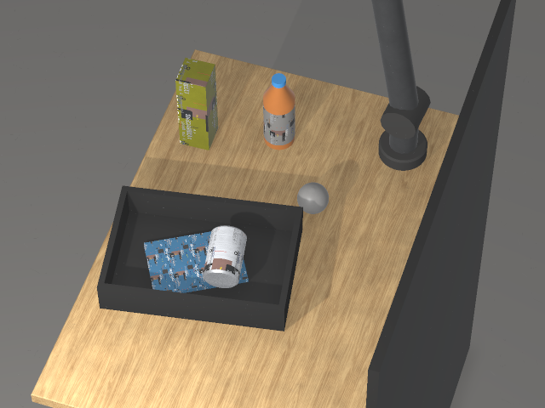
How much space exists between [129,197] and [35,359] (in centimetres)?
103.9

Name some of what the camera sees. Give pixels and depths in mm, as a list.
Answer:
- can (225, 257): 3988 mm
- ball (312, 198): 4107 mm

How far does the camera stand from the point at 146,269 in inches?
160.33

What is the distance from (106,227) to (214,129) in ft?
3.557

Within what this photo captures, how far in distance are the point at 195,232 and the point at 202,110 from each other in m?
0.258

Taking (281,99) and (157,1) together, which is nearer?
(281,99)

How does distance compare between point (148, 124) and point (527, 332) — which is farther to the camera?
point (148, 124)

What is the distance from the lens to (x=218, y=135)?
14.061ft

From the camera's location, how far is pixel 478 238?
4.509 meters

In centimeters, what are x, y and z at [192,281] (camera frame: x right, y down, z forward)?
(-16.5, 15.9, 403.9)

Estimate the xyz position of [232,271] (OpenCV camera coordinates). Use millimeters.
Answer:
(-80, 136, 3982)

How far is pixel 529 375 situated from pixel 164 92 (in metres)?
1.337

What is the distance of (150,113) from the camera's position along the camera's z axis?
5508mm

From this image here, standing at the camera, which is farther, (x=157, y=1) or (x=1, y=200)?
(x=157, y=1)

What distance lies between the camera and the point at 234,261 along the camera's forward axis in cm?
399.3

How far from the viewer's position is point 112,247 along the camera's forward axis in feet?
13.179

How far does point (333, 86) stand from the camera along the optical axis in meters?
4.367

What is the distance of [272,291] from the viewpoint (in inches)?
158.93
